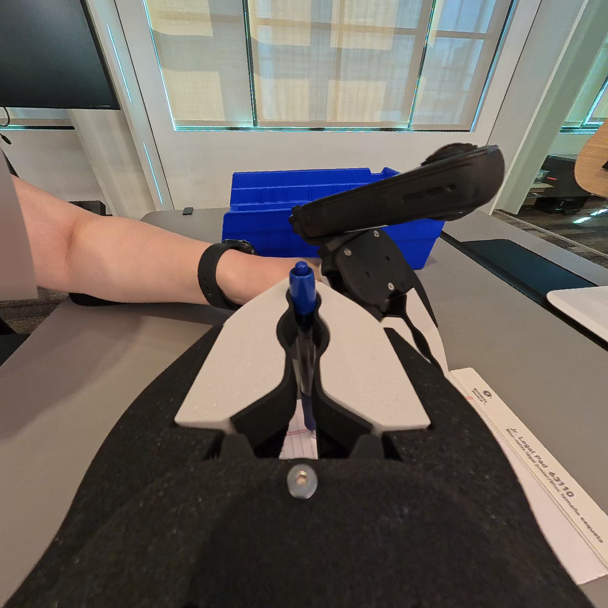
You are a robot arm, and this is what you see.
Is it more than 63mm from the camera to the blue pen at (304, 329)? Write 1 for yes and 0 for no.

1

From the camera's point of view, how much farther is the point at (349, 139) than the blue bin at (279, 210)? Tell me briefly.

In this image, the point at (349, 139) is behind the blue bin at (279, 210) by roughly 2243mm.

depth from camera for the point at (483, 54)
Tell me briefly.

The point at (483, 54) appears at a camera distance of 2375mm.

